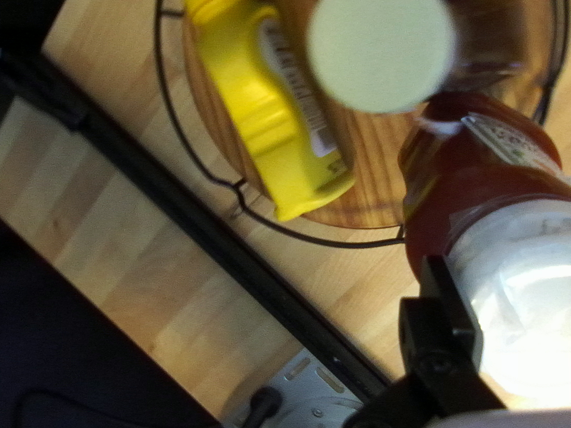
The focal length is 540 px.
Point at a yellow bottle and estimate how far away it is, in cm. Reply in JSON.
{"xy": [270, 97], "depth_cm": 28.3}
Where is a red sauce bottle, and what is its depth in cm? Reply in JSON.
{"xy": [491, 169], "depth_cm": 16.5}
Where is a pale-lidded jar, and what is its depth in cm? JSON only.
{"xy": [381, 39], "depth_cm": 13.8}
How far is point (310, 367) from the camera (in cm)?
43.8
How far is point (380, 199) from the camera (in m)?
0.360
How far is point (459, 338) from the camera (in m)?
0.117
